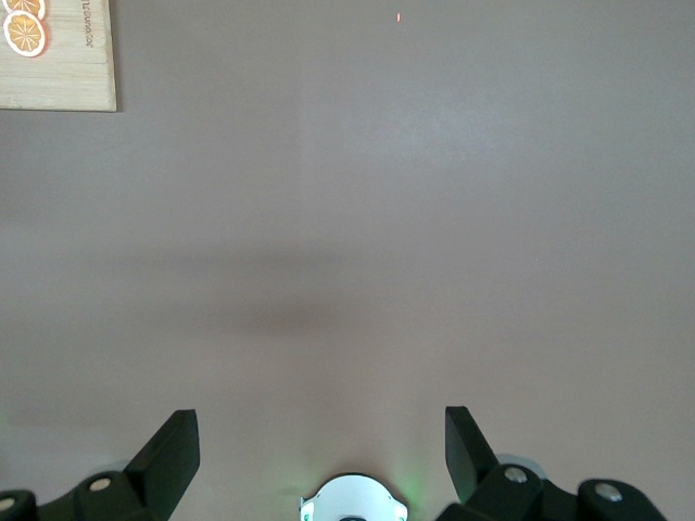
what depth is the table located at (324, 444) at
Report lengths in centimetres. Reply in plain English. Answer: It's about 72.7 centimetres away.
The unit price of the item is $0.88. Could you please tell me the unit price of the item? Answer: $0.88
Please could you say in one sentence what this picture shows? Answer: It shows a robot gripper's view of a mostly bare grey surface, with part of a light wooden board decorated with orange slices in one corner.
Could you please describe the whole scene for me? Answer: The view looks down on a plain, smooth grey surface that is mostly empty. A pale wooden board with orange-slice pictures sits in the top left corner. Along the bottom edge are two black gripper fingers, with a rounded white part between them and a faint green glow nearby.
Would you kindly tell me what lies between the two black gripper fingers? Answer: A rounded white part is between the two black fingers.
